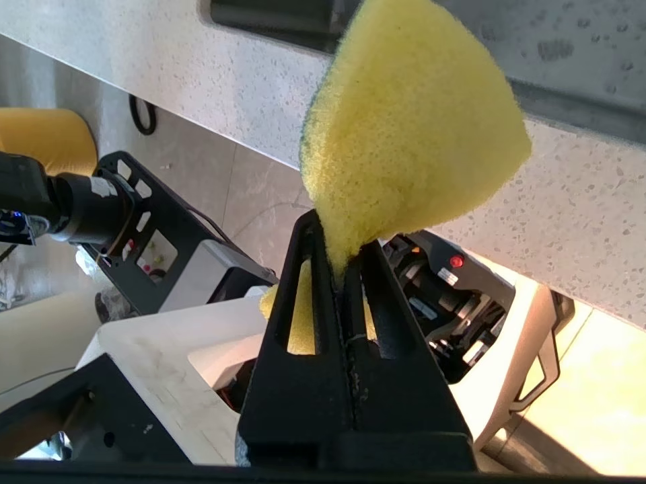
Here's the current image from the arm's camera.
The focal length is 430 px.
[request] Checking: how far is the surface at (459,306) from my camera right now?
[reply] The camera sees the surface at (459,306) at a depth of 1057 millimetres.
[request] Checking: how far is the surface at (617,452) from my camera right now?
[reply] The camera sees the surface at (617,452) at a depth of 1112 millimetres.
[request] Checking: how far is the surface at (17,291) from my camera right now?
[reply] The camera sees the surface at (17,291) at a depth of 3193 millimetres.
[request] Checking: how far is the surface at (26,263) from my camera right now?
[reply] The camera sees the surface at (26,263) at a depth of 3039 millimetres.
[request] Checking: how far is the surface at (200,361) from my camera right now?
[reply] The camera sees the surface at (200,361) at a depth of 318 millimetres.
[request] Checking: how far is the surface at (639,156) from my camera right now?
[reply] The camera sees the surface at (639,156) at a depth of 263 millimetres.
